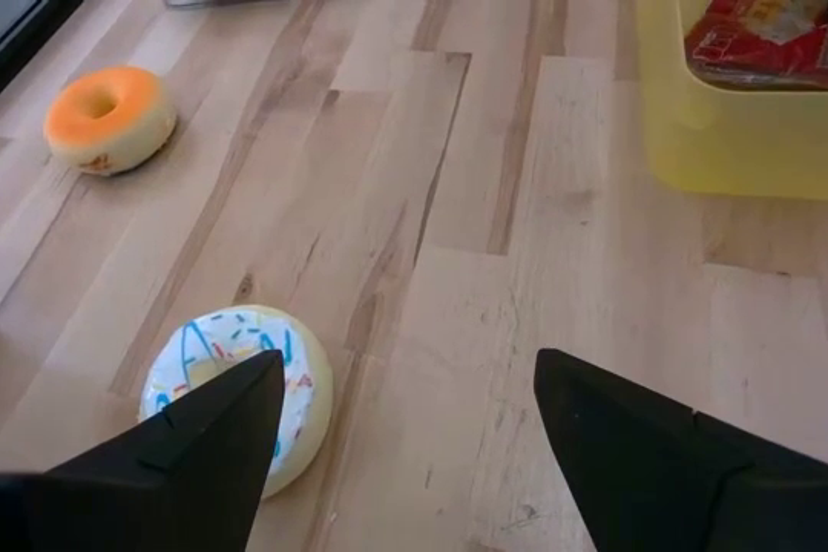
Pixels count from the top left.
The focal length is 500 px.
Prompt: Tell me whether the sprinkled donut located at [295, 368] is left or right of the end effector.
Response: left

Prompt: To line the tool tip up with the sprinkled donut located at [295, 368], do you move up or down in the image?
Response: down

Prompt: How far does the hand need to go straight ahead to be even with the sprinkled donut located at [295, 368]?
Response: 79 mm

